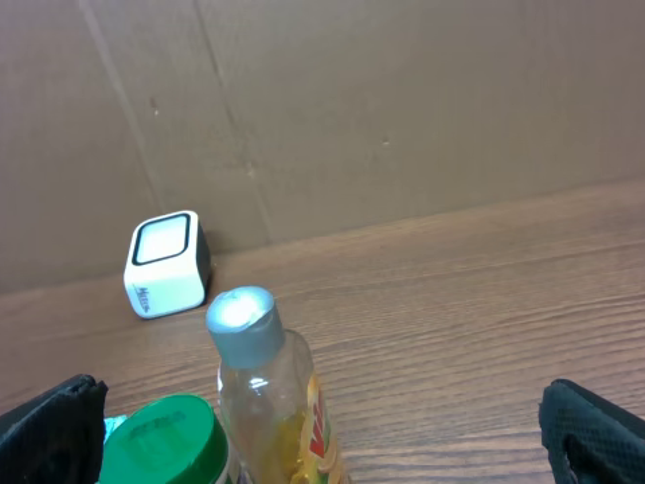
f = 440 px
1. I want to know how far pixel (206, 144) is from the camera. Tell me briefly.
It's 60.7cm away.
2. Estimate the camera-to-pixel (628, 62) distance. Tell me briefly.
Somewhere near 51.2cm.
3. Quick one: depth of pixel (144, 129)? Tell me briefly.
It's 60.6cm away.
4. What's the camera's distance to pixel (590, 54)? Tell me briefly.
Its depth is about 51.2cm.
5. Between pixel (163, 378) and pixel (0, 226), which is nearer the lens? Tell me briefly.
Should be pixel (163, 378).
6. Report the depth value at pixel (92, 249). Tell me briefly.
70.1cm from the camera.
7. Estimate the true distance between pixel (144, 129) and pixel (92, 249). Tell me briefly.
22.7cm
